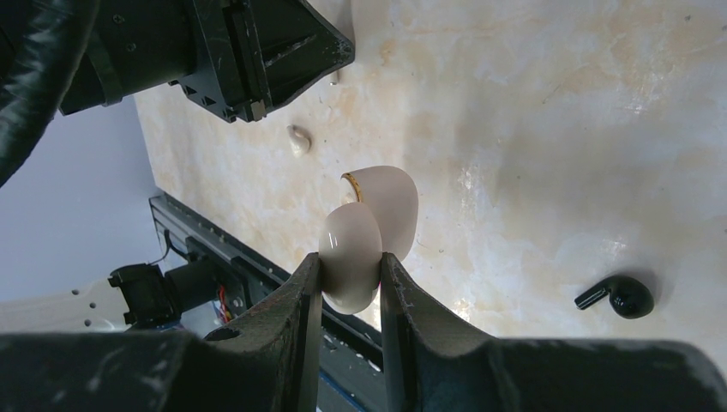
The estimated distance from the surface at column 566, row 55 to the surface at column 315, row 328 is 14 centimetres.
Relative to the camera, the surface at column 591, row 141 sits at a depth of 15 centimetres.
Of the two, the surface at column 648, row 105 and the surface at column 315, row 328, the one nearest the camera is the surface at column 315, row 328.
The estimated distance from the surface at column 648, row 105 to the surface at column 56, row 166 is 80 centimetres.
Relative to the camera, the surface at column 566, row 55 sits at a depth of 15 centimetres.
